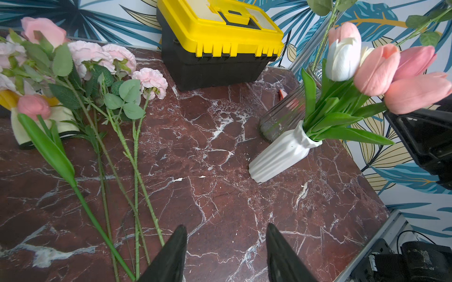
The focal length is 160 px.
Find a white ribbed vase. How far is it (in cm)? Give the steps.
Position in the image: (281, 156)
Opposite edges: (273, 141), (291, 165)
Apparent size = √((291 − 273)² + (165 − 141)²) = 30 px
Real size ≈ 5.8 cm
Depth = focal length × real size / apparent size = 160 × 5.8 / 30 = 30.9 cm
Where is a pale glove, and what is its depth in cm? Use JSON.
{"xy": [61, 119], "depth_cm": 28.2}
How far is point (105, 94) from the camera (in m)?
0.30
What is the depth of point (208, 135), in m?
0.42
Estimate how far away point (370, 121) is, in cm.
63.9
